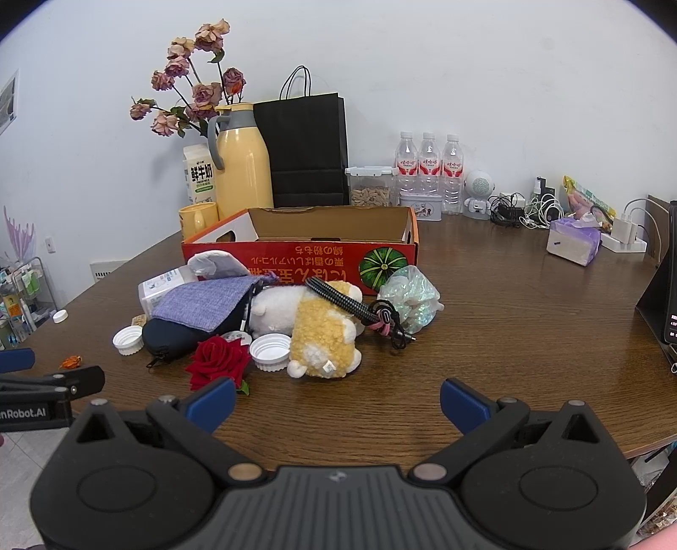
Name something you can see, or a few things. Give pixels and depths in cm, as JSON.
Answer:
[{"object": "pumpkin box", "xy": [305, 258], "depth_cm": 39.3}]

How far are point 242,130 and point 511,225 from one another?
0.71 metres

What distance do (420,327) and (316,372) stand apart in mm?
124

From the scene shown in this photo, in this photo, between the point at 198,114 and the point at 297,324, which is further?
the point at 198,114

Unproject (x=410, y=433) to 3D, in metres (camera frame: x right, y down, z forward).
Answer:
(0.052, 0.095, 0.215)

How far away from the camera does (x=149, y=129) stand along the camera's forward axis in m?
0.84

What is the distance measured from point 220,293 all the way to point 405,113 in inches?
28.88

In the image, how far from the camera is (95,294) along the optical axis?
46.3 centimetres

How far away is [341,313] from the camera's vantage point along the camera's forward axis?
271 mm

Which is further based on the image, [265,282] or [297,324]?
[265,282]

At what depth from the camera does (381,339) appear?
1.050ft

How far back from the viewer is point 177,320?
0.30m

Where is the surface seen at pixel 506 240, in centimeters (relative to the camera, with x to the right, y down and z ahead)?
(37.1, -14.5, 61.9)

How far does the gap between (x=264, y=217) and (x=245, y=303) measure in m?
0.35

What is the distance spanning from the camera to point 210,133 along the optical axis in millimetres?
567

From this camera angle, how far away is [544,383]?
0.24m

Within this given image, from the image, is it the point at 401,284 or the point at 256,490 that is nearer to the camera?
the point at 256,490

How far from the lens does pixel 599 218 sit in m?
0.65
